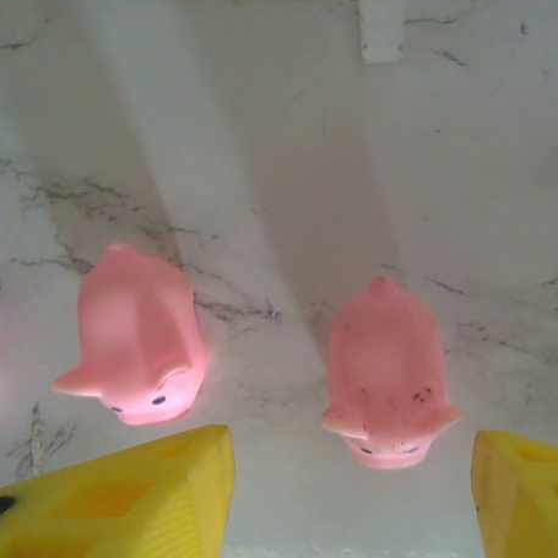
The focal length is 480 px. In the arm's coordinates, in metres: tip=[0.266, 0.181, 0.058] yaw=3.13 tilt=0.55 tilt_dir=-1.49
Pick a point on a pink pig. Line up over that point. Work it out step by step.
Pink pig: pixel (385, 374)
Where the gripper would land: (360, 431)
Offset right in the image ≈ 0.006 m
Offset up in the image ≈ 0.013 m
Image right, in the arm's axes = (cos(yaw), sin(yaw)) = (cos(3.13), sin(3.13)) = (-1.000, 0.012)
Image up, in the arm's axes = (-sin(yaw), cos(yaw)) = (-0.012, -1.000)
Move = offset right × image right + offset up × image up = 0.006 × (-1.000, 0.012) + 0.013 × (-0.012, -1.000) = (-0.006, -0.013) m
New position = tip + move = (0.266, 0.181) + (-0.006, -0.013) = (0.260, 0.168) m
Distance to move = √((-0.006)² + (-0.013)²) = 0.014 m
Already lined up (within 0.02 m)? 0.014 < 0.02, so yes
